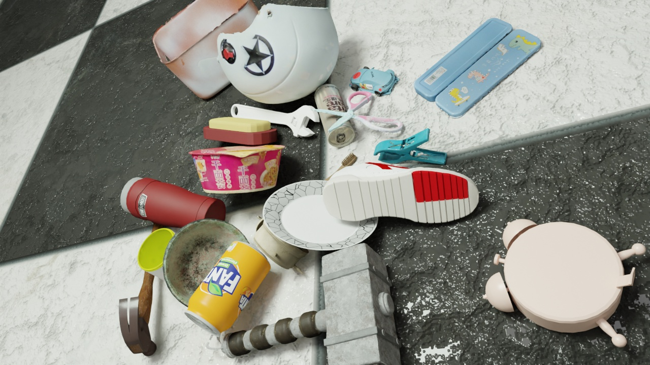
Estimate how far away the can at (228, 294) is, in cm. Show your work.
Opposite edges: (256, 249), (200, 326)
True size parallel to the image plane ≈ 15.6 cm
Size in pixels = √((256 − 200)² + (326 − 249)²) = 95 px
Focal length ≈ 470 px
Distance from the camera = focal length × true size ÷ size in pixels = 470 × 15.6 ÷ 95 = 77.2 cm
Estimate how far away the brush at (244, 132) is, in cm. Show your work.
Opposite edges: (203, 127), (277, 135)
True size parallel to the image plane ≈ 15.9 cm
Size in pixels = √((277 − 203)² + (135 − 127)²) = 74 px
Distance from the camera = focal length × true size ÷ size in pixels = 470 × 15.9 ÷ 74 = 101.0 cm
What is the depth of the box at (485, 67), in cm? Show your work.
Opposite edges: (436, 104), (522, 30)
True size parallel to the image plane ≈ 20.7 cm
Size in pixels = √((522 − 436)² + (104 − 30)²) = 113 px
Distance from the camera = focal length × true size ÷ size in pixels = 470 × 20.7 ÷ 113 = 86.1 cm
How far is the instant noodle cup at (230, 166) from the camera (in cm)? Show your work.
Opposite edges: (188, 153), (282, 149)
True size parallel to the image plane ≈ 17.8 cm
Size in pixels = √((282 − 188)² + (153 − 149)²) = 94 px
Distance from the camera = focal length × true size ÷ size in pixels = 470 × 17.8 ÷ 94 = 89.0 cm
